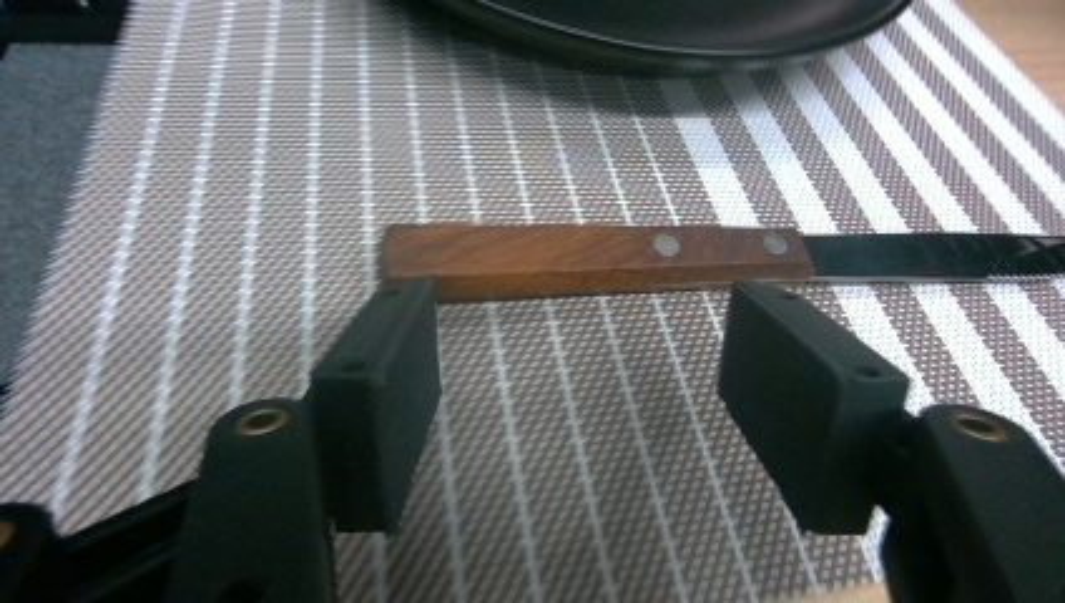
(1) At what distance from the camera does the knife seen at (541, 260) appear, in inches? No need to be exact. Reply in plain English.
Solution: The knife seen at (541, 260) has a depth from the camera of 5 inches.
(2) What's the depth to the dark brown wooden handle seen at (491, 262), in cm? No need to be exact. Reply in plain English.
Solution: In this image, the depth of the dark brown wooden handle seen at (491, 262) is roughly 11 centimeters.
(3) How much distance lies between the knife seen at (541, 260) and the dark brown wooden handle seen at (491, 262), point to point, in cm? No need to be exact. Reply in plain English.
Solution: The dark brown wooden handle seen at (491, 262) lies at a distance from the knife seen at (541, 260) of about 1 centimeter.
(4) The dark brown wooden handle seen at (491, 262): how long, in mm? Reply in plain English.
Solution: Judging from the image, the dark brown wooden handle seen at (491, 262) is about 96 millimeters long.
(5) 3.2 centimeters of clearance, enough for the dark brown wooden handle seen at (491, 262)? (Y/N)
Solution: Y.
